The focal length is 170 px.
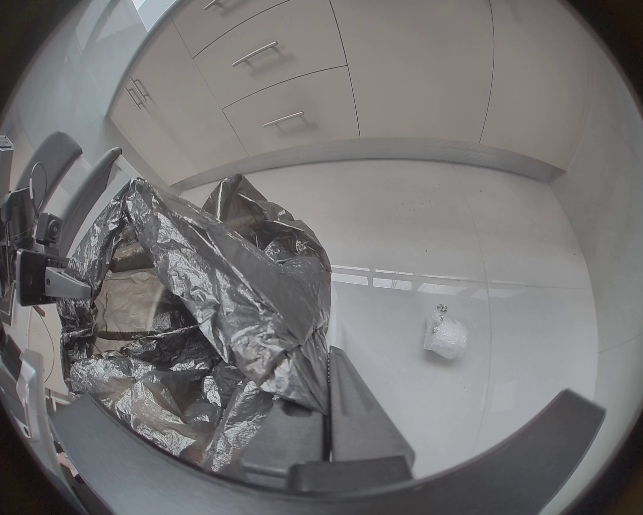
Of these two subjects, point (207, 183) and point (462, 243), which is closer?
point (462, 243)

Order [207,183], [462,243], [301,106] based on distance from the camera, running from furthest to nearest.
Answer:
[207,183], [301,106], [462,243]

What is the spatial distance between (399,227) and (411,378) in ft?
1.099

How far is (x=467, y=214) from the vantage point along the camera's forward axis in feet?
1.228

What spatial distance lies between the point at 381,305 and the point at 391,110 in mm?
513

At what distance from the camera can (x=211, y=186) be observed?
2.837ft

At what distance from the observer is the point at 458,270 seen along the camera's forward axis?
0.319m

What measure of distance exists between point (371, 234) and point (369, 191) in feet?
0.541

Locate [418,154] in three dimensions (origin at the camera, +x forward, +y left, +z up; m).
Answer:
(0.508, -0.341, 0.360)

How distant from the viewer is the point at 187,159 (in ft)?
2.214

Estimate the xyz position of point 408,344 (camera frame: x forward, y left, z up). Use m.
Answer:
(0.283, -0.162, -0.164)

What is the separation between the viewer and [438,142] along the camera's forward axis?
0.433 metres

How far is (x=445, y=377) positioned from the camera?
232mm

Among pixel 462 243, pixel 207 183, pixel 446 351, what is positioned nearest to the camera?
pixel 446 351

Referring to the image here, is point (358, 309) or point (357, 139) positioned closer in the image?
point (358, 309)

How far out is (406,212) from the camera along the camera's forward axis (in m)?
0.430

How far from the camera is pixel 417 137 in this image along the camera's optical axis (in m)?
0.420

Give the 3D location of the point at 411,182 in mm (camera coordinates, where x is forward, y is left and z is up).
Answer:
(479, -281, 232)

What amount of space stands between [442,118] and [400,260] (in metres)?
0.423

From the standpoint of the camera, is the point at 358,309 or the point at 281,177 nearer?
the point at 358,309

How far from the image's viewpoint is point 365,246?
1.351 ft

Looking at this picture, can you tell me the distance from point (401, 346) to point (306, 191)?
1.728 feet
